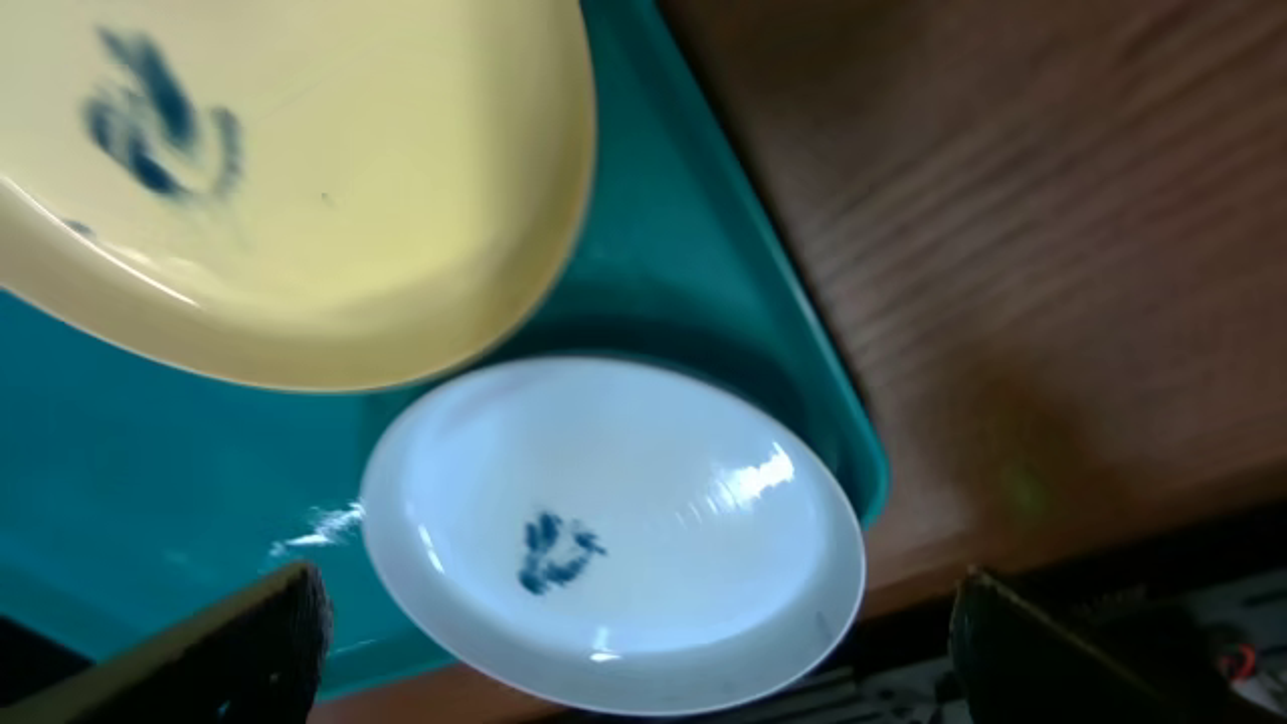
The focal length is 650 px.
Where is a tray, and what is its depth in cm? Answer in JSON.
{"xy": [181, 475], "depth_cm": 26.9}
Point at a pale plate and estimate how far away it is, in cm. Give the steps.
Location: (610, 525)
Edges: (367, 475), (859, 597)
Span in pixels = √((859 − 367)² + (597 − 475)²) = 507 px
Physical span ≈ 19.0 cm
Distance from the camera = focal length × physical span / span in pixels = 650 × 19.0 / 507 = 24.4 cm
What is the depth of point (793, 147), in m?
0.18
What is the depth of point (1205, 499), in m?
0.24
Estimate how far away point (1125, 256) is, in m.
0.19
